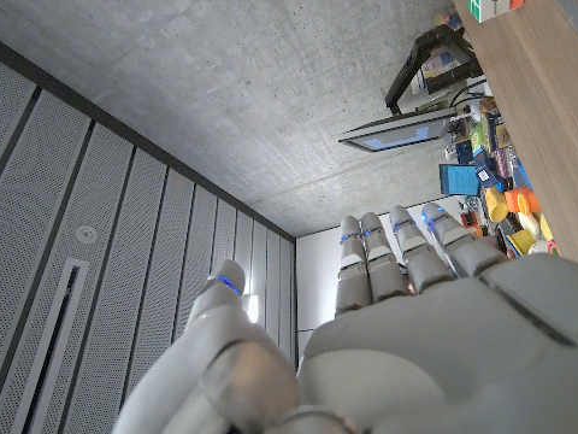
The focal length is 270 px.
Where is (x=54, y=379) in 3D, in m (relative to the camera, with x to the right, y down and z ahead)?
(-0.881, 0.572, 1.122)

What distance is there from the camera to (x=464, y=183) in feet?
4.67

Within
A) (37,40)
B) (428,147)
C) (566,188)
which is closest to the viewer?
(566,188)

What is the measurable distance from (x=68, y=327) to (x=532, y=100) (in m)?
1.61

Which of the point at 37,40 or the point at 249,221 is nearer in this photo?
the point at 37,40

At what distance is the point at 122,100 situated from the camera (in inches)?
58.39

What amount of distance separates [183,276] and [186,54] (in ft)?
3.58

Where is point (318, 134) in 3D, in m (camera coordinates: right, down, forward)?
(0.189, -0.459, 1.638)

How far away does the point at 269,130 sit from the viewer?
5.322 ft

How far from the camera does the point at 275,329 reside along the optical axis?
2277mm

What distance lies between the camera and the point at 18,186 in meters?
1.19

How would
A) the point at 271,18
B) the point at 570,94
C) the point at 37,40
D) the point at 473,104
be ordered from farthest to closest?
1. the point at 37,40
2. the point at 271,18
3. the point at 473,104
4. the point at 570,94

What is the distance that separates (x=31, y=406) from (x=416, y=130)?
171.3 centimetres

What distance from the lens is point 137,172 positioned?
162.2 centimetres

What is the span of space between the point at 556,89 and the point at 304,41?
1061 millimetres

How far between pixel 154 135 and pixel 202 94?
44.8cm

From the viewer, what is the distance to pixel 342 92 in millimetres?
1382

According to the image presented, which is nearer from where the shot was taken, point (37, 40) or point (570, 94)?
point (570, 94)

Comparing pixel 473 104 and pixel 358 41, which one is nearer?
pixel 473 104

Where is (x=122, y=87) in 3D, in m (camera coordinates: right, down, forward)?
(-0.776, -0.560, 1.414)

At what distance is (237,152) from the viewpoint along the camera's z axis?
70.67 inches

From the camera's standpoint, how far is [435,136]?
4.125ft

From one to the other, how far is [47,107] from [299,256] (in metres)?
2.03
